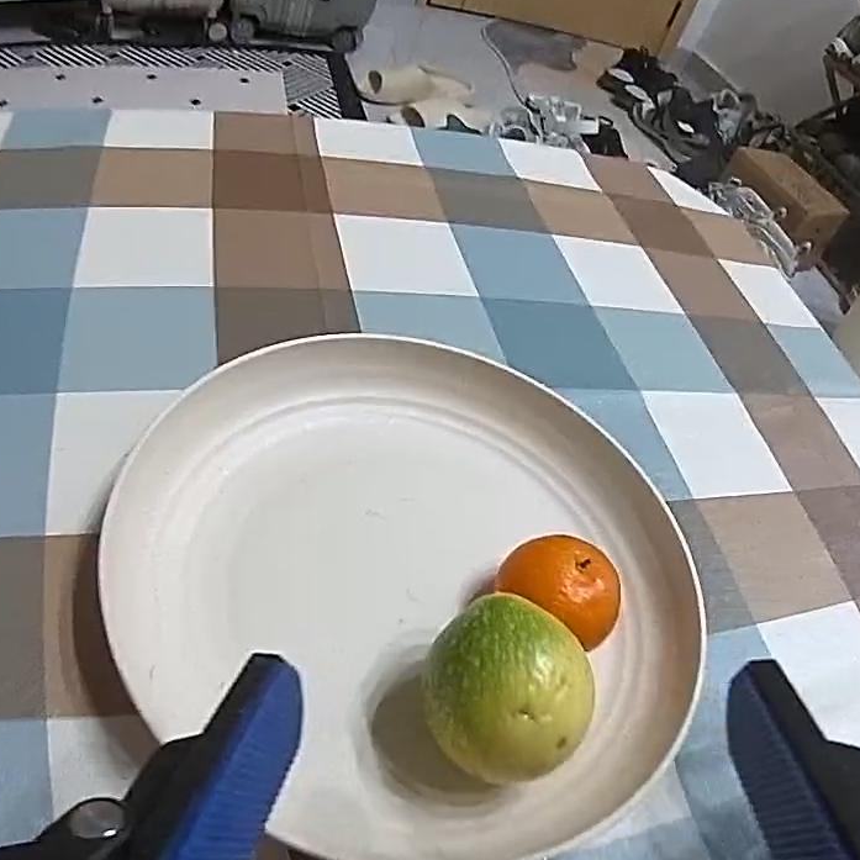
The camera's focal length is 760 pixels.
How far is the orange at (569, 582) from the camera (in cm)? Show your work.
Real size: about 4.0 cm
Opposite edges: (515, 547), (620, 615)
Apparent size = sqrt((620 - 515)^2 + (615 - 547)^2) = 125 px
Distance from the camera = focal length * real size / apparent size = 760 * 4.0 / 125 = 24.3 cm
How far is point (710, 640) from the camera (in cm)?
28.5
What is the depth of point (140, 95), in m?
1.189
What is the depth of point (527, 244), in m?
0.422
